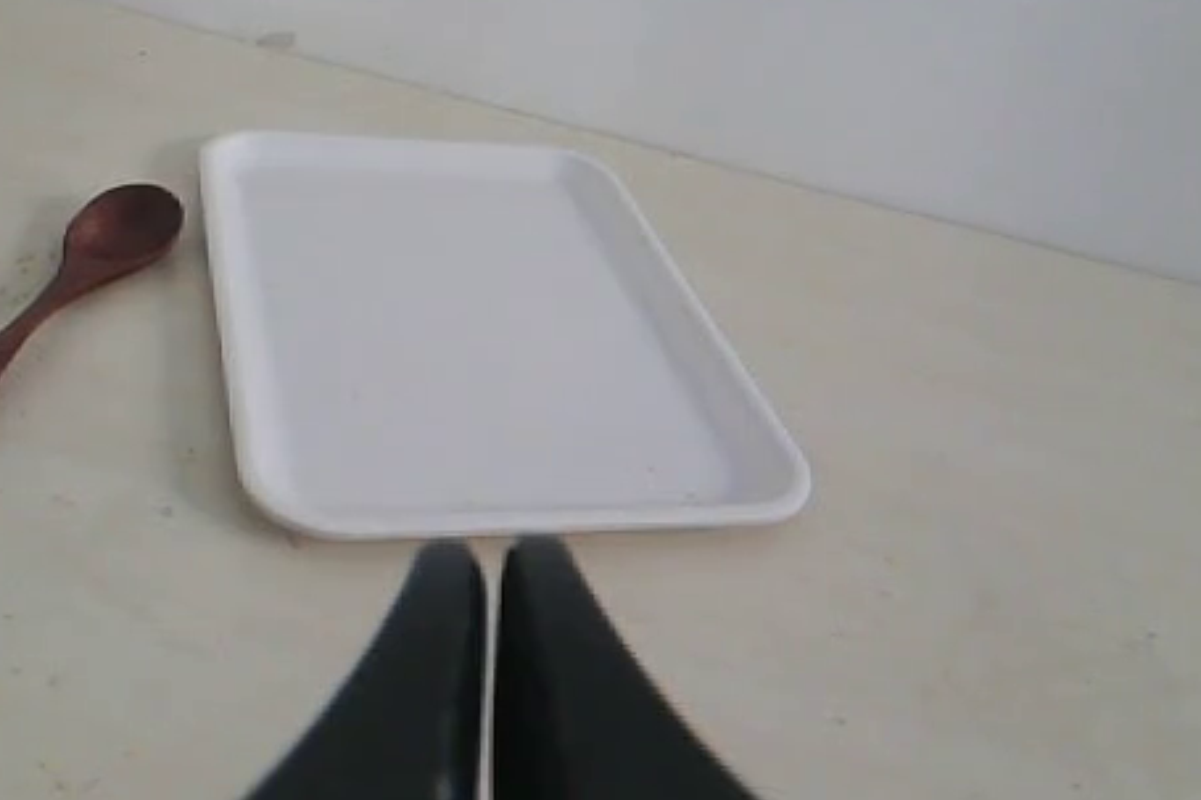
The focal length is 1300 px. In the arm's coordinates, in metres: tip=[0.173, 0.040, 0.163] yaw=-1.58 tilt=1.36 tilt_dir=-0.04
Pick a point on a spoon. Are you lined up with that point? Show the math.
Spoon: pixel (22, 336)
Going straight down, the gripper lands: below the image
Offset right in the image ≈ -0.131 m
Offset up in the image ≈ 0.273 m
Image right, in the arm's axes = (cos(yaw), sin(yaw)) = (cos(-1.58), sin(-1.58)) = (-0.009, -1.000)
Image up, in the arm's axes = (-sin(yaw), cos(yaw)) = (1.000, -0.009)
Move = offset right × image right + offset up × image up = -0.131 × (-0.009, -1.000) + 0.273 × (1.000, -0.009) = (0.274, 0.129) m
Target = tip + move = (0.173, 0.040) + (0.274, 0.129) = (0.447, 0.169) m
Length of the move = √(0.274² + 0.129²) = 0.303 m
Lined up (within 0.02 m)? 0.303 ≥ 0.02, so no
